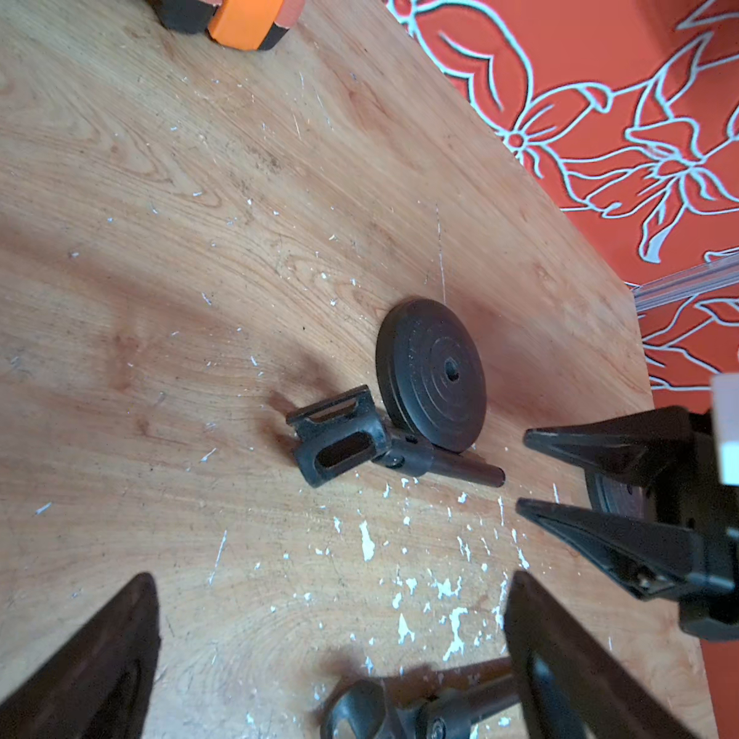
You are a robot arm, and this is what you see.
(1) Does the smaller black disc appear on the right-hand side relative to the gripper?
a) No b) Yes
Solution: b
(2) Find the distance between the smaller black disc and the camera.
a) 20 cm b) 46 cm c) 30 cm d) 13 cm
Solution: c
